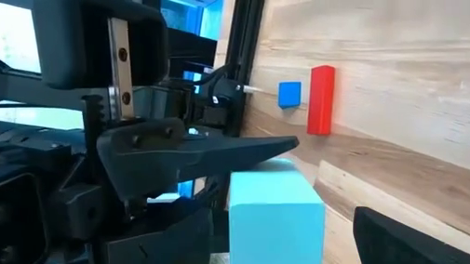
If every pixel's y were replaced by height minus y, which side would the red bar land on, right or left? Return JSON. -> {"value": "right"}
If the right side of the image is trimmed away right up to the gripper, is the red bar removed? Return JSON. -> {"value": "yes"}
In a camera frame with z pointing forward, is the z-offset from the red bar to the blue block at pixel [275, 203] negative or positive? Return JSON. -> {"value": "negative"}
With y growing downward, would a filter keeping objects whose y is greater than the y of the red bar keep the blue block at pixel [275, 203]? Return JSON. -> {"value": "yes"}
